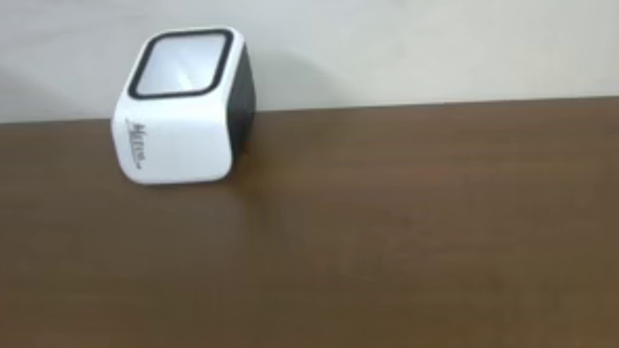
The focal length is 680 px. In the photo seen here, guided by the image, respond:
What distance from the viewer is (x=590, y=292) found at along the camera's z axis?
35.4cm

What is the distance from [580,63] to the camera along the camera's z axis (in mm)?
570

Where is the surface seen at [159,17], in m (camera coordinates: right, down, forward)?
(-0.132, -0.142, 0.652)

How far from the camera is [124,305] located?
0.430 metres

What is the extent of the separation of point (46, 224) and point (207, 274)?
0.163 meters

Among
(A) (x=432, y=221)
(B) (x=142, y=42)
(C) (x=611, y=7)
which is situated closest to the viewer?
(A) (x=432, y=221)

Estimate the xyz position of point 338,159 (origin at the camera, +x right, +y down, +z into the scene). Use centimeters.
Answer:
(2.5, -1.2, 55.2)

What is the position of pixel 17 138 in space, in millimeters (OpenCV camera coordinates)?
(-271, -33, 704)

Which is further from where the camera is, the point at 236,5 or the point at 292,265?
the point at 236,5

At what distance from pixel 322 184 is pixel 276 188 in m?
0.035

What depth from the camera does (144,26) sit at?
0.659 meters

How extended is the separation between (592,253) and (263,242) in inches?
8.40

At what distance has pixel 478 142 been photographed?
53.7cm

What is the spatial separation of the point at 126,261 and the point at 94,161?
0.182 meters

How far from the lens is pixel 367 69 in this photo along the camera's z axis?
62.5 cm

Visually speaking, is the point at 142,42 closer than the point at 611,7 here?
No

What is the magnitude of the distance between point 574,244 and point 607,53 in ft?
0.798

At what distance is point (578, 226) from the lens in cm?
41.2

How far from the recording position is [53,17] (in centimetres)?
67.8

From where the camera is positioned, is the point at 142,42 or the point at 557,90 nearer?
the point at 557,90

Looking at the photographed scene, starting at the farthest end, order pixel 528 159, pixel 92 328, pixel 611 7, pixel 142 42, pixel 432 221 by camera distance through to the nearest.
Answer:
pixel 142 42, pixel 611 7, pixel 528 159, pixel 432 221, pixel 92 328

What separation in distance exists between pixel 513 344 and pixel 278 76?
15.24 inches

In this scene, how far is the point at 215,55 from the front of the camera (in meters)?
0.575
